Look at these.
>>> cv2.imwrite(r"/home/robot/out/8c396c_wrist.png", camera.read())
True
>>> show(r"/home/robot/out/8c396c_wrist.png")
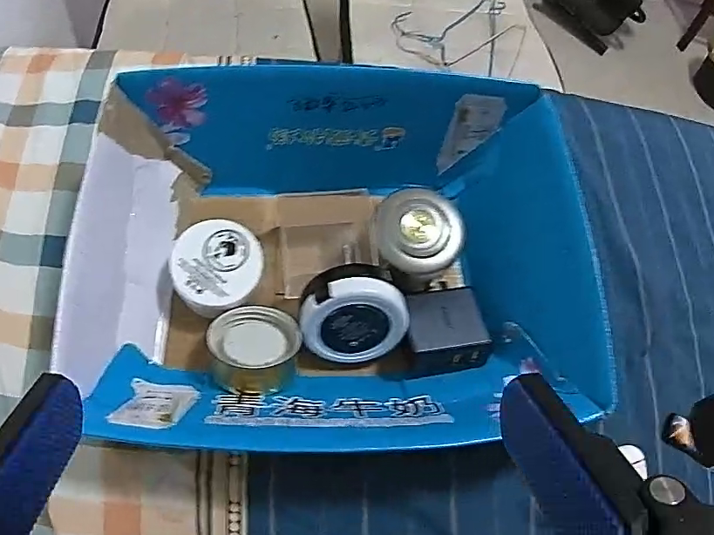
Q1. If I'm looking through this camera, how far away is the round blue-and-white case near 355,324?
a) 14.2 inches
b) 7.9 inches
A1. a

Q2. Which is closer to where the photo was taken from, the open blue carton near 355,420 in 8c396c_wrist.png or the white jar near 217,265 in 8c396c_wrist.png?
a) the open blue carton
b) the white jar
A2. a

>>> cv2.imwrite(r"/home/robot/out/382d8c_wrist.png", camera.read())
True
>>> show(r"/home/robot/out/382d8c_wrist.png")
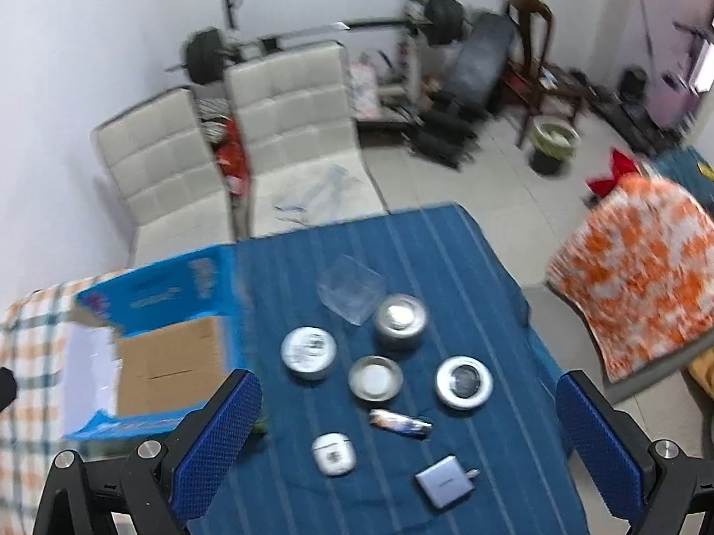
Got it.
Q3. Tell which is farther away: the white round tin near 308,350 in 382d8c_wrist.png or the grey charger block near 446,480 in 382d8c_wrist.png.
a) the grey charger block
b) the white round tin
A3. b

